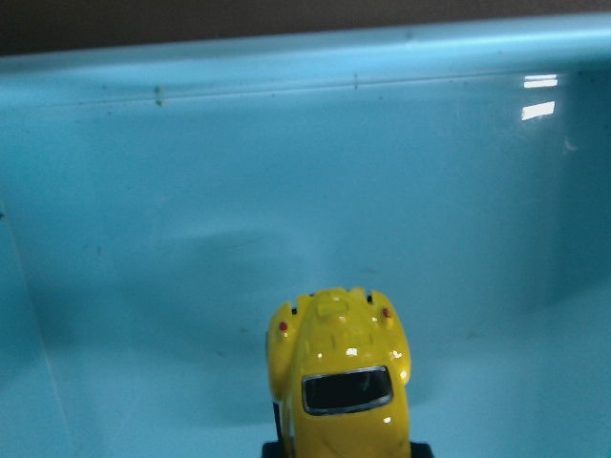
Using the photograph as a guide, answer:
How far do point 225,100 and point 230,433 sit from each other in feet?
0.579

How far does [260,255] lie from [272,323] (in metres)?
0.073

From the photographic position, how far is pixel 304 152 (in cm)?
19.8

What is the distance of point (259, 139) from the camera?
0.644 feet

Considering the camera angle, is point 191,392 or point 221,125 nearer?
point 221,125

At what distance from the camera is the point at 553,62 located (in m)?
0.186

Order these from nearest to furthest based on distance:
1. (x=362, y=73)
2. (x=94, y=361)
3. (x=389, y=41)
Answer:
(x=389, y=41)
(x=362, y=73)
(x=94, y=361)

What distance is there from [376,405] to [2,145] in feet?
0.634

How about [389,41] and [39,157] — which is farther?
[39,157]

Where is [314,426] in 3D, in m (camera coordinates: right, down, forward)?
(0.002, 0.054, 0.120)

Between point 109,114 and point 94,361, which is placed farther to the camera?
point 94,361

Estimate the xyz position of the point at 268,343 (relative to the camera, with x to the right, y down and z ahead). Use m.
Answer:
(-0.012, 0.036, 0.139)

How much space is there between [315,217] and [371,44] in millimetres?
104

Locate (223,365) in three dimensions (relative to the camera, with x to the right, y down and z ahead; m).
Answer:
(-0.043, 0.072, 0.230)

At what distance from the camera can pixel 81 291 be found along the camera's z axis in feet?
0.714

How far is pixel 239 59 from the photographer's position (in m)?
0.150

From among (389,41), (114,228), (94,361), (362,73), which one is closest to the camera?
(389,41)

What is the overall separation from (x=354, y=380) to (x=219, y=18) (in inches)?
5.94

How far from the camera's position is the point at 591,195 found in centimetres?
20.3

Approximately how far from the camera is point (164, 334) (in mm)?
225

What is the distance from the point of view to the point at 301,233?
20.9cm

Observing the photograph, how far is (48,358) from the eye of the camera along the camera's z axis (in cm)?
22.9

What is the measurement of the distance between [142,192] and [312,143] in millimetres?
81
